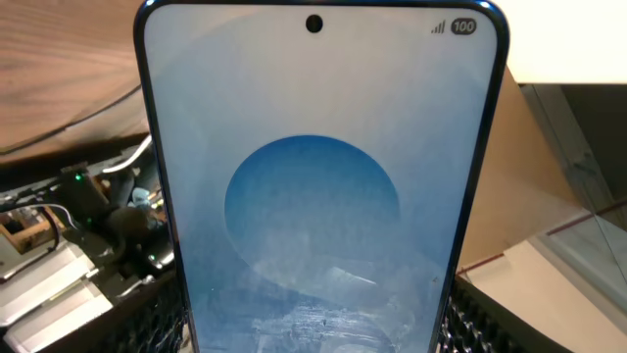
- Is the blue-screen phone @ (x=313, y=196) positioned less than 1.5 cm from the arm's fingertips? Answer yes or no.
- No.
